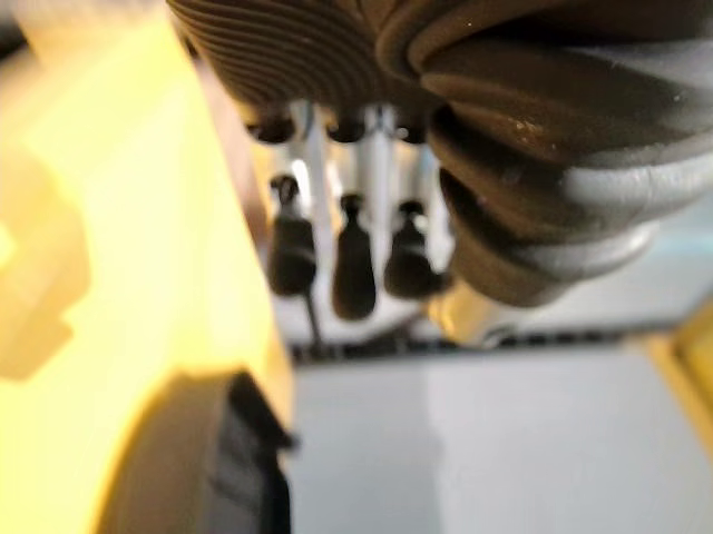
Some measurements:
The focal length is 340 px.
(1) More than 4.1 cm between the camera and the spot at <546, 258>?
a. Yes
b. No
Solution: a.
(2) Please identify which of the spot at <303, 244> and the spot at <502, 255> is nearest the camera.
a. the spot at <502, 255>
b. the spot at <303, 244>
Solution: a.
(3) Order the spot at <119, 58> and the spot at <486, 211> by distance to the camera: which is closest?
a. the spot at <119, 58>
b. the spot at <486, 211>
Solution: b.
(4) i need the depth for the spot at <548, 121>
a. 3 cm
b. 1 cm
c. 9 cm
d. 5 cm
Solution: d.
(5) Work out how far the spot at <285, 59> is from the spot at <546, 258>.
a. 3 cm
b. 7 cm
c. 2 cm
Solution: b.
(6) So is the spot at <285, 59> further from the camera than 16 cm, would you say?
a. Yes
b. No
Solution: b.
